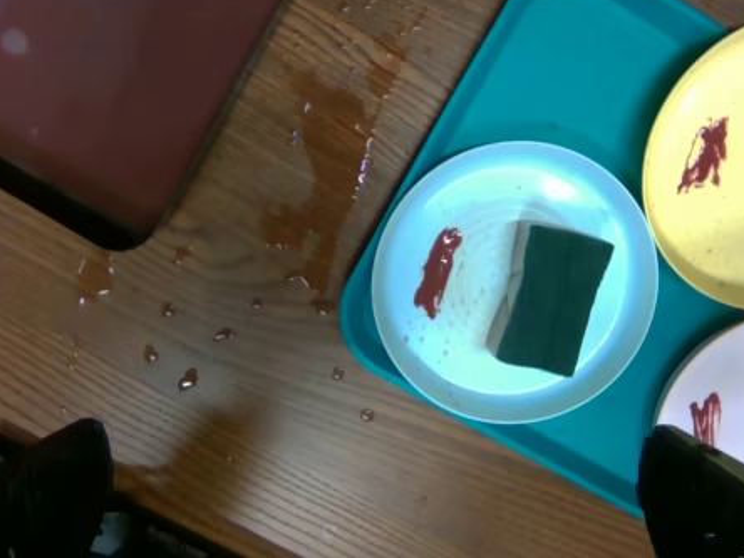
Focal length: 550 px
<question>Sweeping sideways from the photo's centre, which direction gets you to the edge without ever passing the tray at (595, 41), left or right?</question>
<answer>left</answer>
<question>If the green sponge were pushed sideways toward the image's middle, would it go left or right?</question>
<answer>left</answer>
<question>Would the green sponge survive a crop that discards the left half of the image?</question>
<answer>yes</answer>
